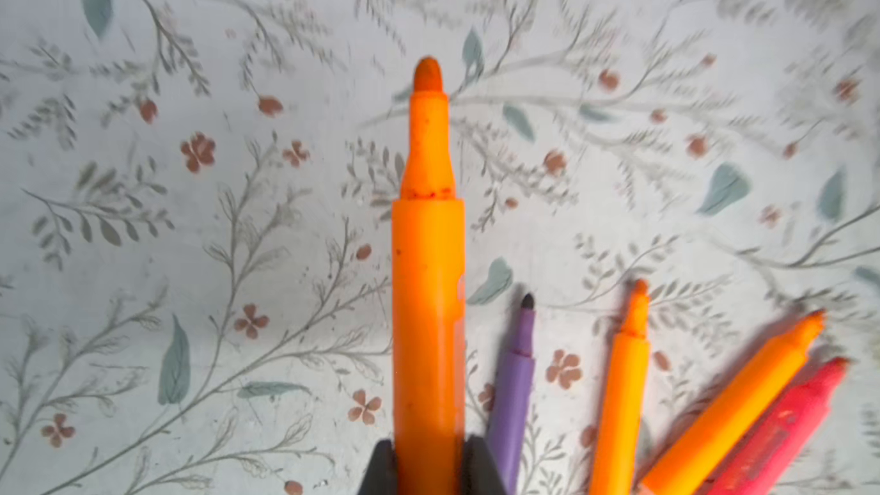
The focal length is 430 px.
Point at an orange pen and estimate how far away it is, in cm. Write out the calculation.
Position in the image: (428, 210)
Endpoints: (392, 329), (463, 329)
Size in pixels = 463 - 392 = 71 px
Actual size ≈ 1.4 cm
Distance = focal length × actual size / size in pixels = 430 × 1.4 / 71 = 8.5 cm
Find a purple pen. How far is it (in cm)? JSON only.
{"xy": [505, 434], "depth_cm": 18.3}
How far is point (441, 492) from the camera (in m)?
0.078
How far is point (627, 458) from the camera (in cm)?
18.4
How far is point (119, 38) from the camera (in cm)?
21.2
